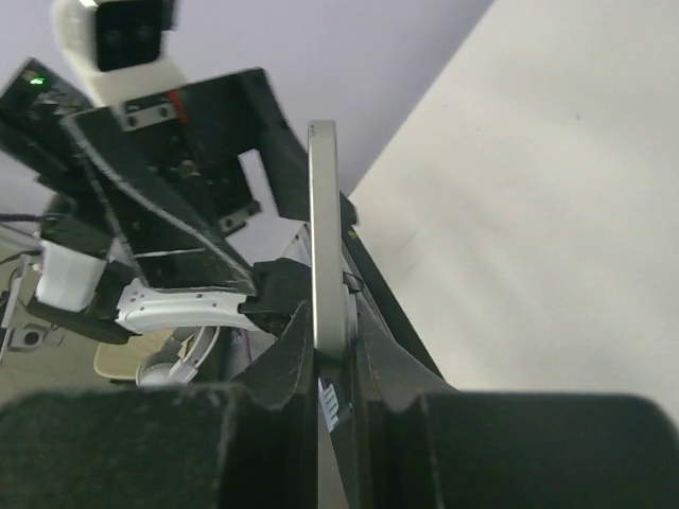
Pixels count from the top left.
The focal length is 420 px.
Operator: Give me the range from the camera to point (2,196). Tell me briefly.
Robot: Roughly 65.5 cm.
Operator: Which is further into the scene, point (488,346) or point (467,84)? Answer in a sentence.
Robot: It's point (467,84).
Operator: point (448,230) further than 100 cm from cam
Robot: no
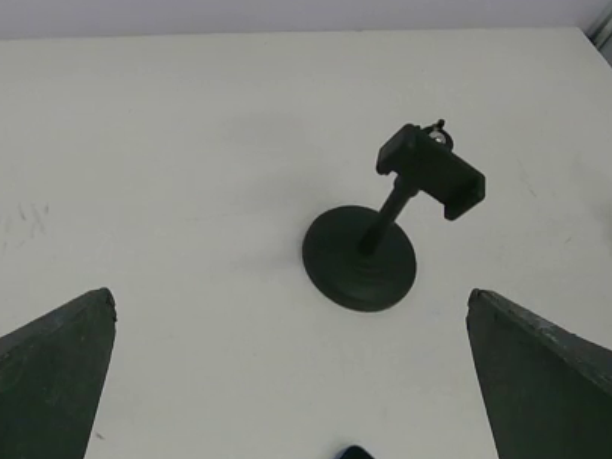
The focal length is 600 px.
Operator: Give me the range from the camera to point (559,23). Tell me briefly.
Robot: Roughly 92.0 cm.
Operator: Which is further into the scene, point (426,14) or point (144,335)? Answer in a sentence.
Robot: It's point (426,14).
Operator: point (510,50) further than 130 cm from cam
Robot: no
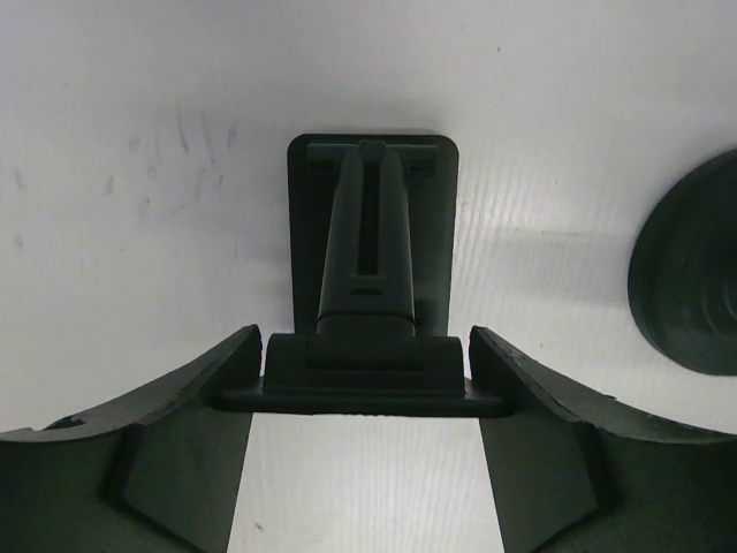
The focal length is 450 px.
Operator: Give me the range from the camera to point (651,181). Tell me briefly.
Robot: Roughly 20.2 cm.
Operator: point (29,371) further than 9 cm from cam
Robot: yes
